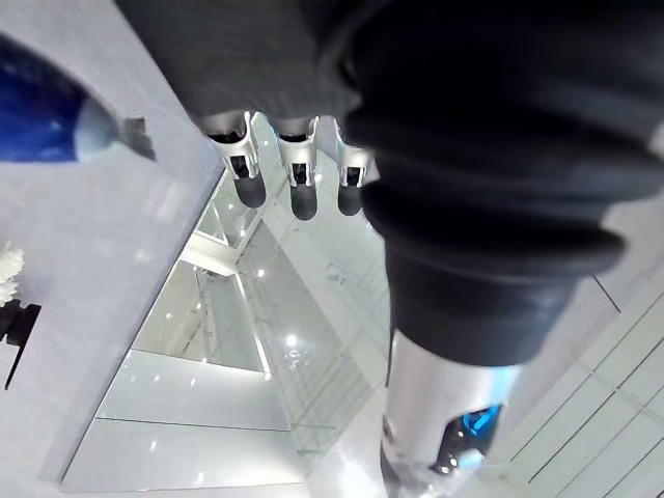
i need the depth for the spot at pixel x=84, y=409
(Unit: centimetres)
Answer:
52.3 cm
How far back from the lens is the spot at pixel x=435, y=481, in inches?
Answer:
3.2 in
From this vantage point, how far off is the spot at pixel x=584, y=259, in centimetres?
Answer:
4.9 cm
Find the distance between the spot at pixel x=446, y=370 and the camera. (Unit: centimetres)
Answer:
6.5 cm
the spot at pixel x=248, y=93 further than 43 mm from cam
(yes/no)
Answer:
yes
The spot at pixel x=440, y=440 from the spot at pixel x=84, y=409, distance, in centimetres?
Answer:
67.3 cm
